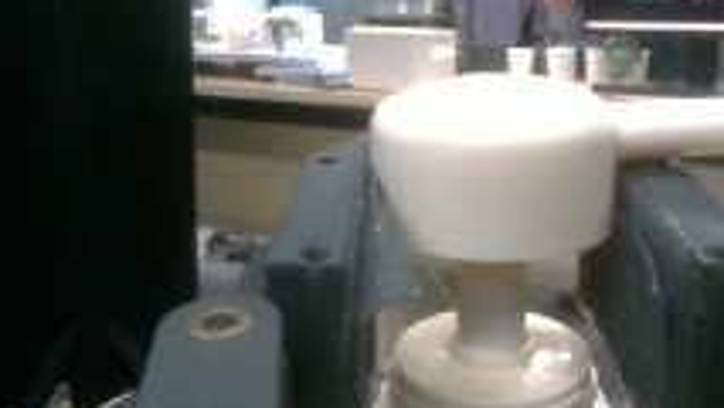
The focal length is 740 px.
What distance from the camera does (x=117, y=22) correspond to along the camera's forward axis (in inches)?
56.53

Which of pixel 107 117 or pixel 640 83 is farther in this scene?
pixel 640 83

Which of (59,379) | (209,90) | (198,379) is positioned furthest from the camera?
(59,379)

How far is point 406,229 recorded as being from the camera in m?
0.091

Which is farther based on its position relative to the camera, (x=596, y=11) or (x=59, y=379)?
(x=596, y=11)

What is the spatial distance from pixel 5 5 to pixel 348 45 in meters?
0.768

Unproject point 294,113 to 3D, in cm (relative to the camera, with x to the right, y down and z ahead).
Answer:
(-11.6, -15.9, 130.1)

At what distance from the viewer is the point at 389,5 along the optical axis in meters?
5.026

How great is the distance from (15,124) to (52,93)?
0.367ft

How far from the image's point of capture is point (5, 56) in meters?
1.431

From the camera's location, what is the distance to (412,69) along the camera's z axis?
1728 millimetres

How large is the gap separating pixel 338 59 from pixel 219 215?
0.544 meters

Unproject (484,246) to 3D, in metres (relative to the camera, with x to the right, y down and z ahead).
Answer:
(0.014, 0.005, 0.085)

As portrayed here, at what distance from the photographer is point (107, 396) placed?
1.642m

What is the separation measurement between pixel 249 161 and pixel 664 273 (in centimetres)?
191.1

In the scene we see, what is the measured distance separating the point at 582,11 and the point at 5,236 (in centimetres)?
146.0

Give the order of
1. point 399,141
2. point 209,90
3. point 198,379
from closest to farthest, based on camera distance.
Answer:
point 198,379 < point 399,141 < point 209,90

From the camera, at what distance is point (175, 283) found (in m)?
1.616

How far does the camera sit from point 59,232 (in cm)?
154.0

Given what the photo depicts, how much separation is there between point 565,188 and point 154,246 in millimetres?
1577

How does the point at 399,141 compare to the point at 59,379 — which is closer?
the point at 399,141

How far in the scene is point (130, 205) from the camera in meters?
1.564

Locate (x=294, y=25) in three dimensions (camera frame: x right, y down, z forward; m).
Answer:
(-0.191, -0.514, 2.115)
